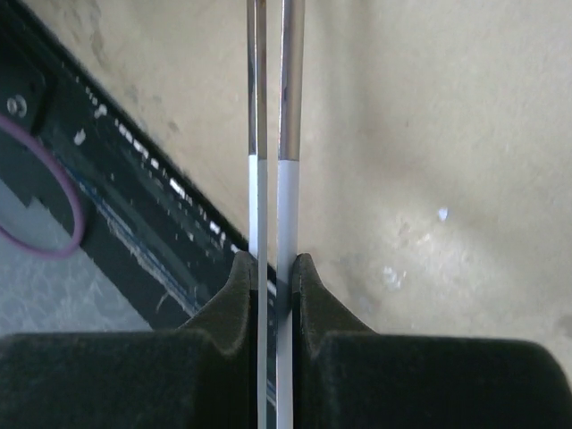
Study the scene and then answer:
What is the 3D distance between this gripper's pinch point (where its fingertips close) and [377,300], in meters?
0.092

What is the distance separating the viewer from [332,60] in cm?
18.7

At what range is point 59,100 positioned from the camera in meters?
0.266

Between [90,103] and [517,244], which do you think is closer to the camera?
[517,244]

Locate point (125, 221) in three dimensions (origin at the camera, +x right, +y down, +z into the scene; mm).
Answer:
(-114, 5, 273)

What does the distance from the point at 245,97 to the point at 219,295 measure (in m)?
0.141

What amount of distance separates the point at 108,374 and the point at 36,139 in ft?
1.000

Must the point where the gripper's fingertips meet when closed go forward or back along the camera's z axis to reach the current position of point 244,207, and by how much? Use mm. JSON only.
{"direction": "forward", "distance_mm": 85}

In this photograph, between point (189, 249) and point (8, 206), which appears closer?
point (189, 249)

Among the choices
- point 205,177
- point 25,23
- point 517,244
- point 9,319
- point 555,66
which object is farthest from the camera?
point 9,319

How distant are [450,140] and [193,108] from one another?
14.3cm

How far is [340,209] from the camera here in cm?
20.9

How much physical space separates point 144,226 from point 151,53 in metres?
0.113

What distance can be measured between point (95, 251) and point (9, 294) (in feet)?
0.497

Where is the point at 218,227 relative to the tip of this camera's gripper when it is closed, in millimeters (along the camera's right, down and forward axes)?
(-40, -10, 96)

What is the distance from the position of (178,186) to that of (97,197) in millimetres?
74

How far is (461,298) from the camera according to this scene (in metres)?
0.196

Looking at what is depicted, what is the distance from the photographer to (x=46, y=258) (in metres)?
0.322

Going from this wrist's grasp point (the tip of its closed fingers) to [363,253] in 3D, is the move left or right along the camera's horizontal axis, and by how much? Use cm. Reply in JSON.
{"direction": "right", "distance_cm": 4.5}

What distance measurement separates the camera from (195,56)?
21.7 centimetres

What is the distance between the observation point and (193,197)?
0.809 ft

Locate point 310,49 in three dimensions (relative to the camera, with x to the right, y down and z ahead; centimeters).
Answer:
(1.2, -8.1, 19.0)

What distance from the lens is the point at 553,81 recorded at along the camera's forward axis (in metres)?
0.155

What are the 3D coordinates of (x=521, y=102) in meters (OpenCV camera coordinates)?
(0.098, -0.047, 0.161)

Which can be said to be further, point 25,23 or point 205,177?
point 25,23

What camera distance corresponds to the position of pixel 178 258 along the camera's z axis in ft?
0.862

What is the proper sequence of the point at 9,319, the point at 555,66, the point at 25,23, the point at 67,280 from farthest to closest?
the point at 9,319 → the point at 67,280 → the point at 25,23 → the point at 555,66
